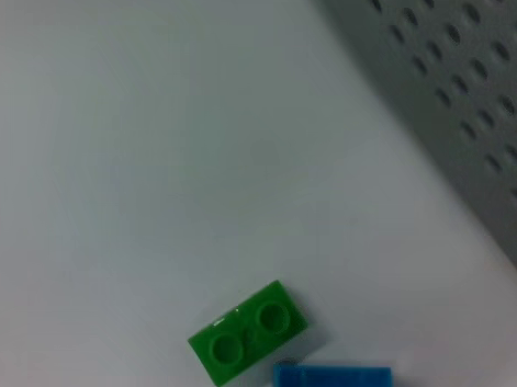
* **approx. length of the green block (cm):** 3.2
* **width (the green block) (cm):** 1.6
